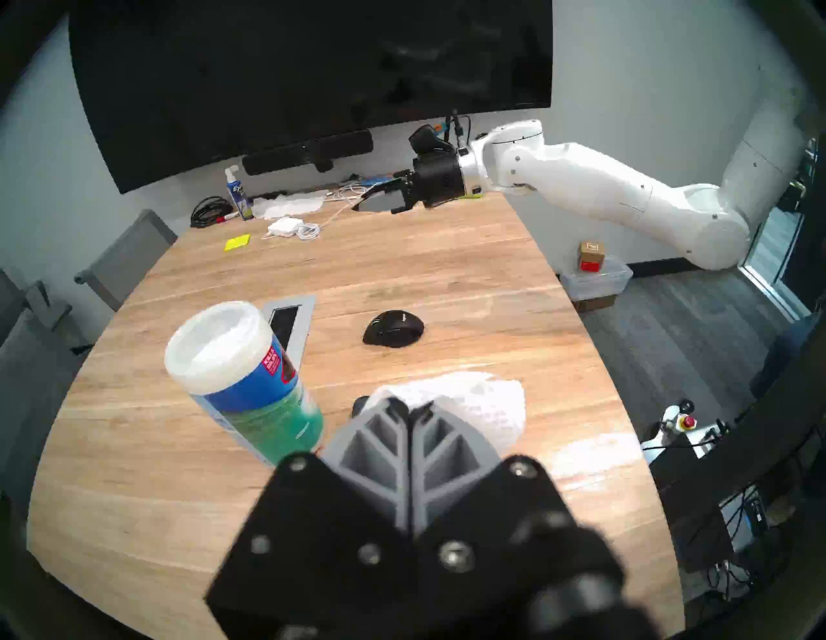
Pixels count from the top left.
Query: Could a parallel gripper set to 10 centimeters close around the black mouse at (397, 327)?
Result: Yes
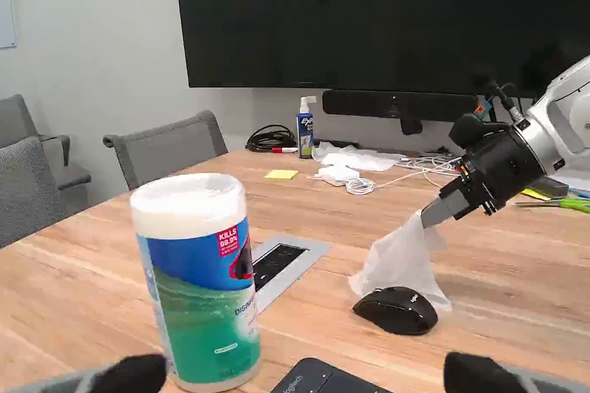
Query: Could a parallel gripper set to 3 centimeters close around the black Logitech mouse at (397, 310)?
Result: No
